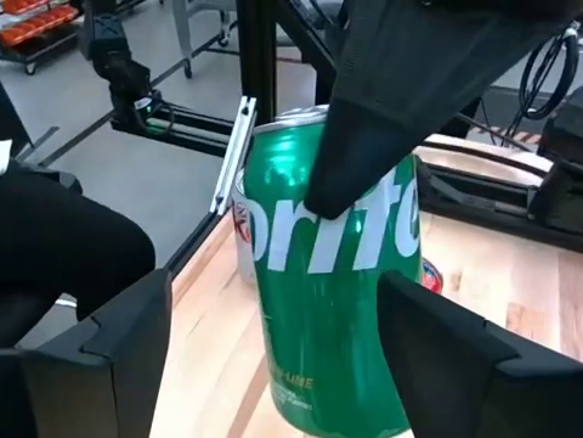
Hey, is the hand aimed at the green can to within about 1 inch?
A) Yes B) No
A)
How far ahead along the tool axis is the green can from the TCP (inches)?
0.5 inches
